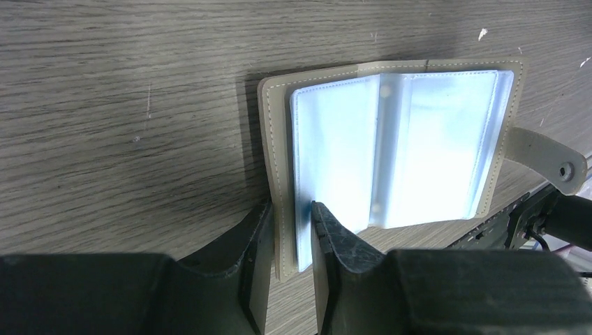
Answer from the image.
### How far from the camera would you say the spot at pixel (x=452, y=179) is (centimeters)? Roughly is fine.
19 centimeters

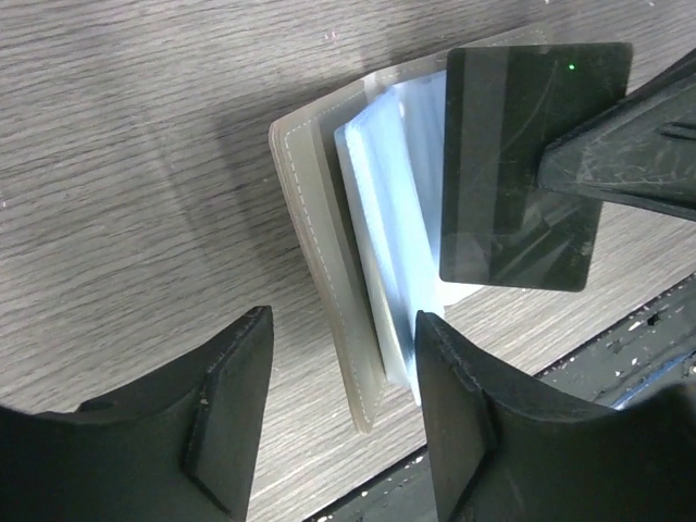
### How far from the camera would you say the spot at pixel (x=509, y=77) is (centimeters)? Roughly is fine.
15 centimeters

